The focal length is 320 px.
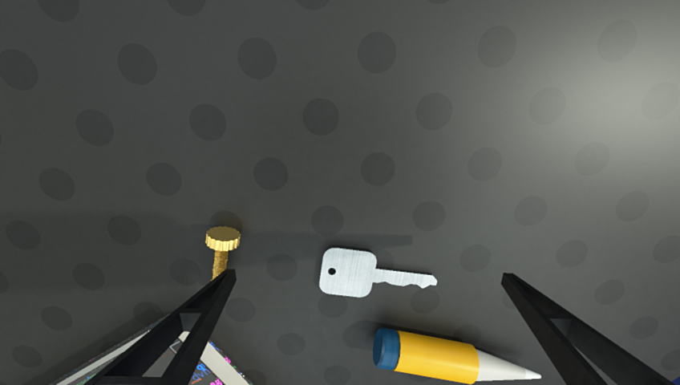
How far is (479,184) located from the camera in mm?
147

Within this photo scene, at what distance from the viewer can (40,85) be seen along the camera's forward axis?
0.428ft

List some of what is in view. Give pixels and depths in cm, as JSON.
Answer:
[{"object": "marker", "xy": [441, 358], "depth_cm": 15.8}, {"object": "bolt", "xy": [221, 245], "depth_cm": 13.9}, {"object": "key", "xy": [362, 272], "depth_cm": 15.7}]

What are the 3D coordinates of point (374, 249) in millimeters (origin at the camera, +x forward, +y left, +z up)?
(157, -17, -28)

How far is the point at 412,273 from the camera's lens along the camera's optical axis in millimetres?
159

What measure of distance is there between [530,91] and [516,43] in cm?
2.0

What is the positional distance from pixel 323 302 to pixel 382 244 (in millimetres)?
45

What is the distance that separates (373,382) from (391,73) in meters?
0.166

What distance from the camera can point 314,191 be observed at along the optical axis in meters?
0.147

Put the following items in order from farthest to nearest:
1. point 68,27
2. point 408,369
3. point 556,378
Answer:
point 556,378 → point 408,369 → point 68,27

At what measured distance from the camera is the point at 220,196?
14.7 cm

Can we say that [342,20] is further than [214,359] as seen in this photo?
No

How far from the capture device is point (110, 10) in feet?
0.401

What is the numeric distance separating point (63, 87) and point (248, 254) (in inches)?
4.06

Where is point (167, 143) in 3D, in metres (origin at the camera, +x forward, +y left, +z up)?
(0.139, 0.074, 0.021)

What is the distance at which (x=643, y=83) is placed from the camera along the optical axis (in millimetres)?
134

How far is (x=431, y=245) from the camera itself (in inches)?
6.16

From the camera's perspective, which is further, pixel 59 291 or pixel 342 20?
pixel 59 291
